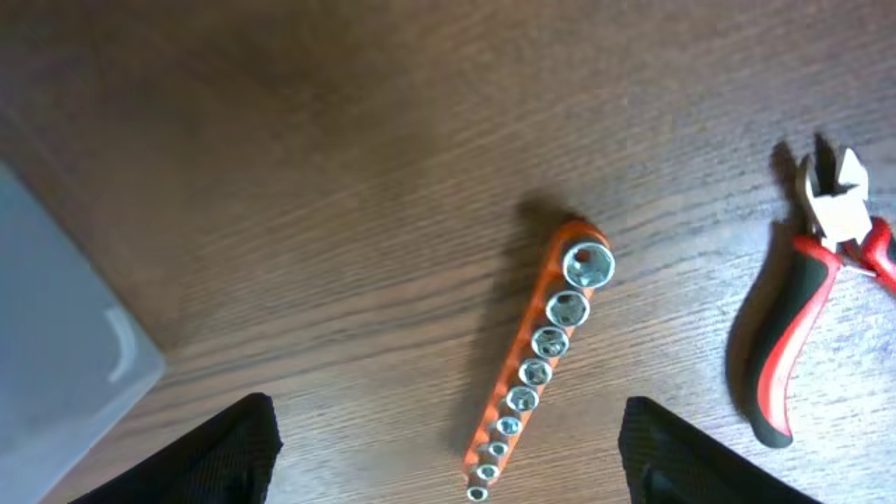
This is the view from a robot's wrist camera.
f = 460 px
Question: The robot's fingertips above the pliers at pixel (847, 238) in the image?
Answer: no

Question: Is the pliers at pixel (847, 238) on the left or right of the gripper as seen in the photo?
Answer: right

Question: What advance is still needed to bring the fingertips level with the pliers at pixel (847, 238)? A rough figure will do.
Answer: 0.06 m

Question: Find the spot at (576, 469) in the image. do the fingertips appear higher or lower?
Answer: higher

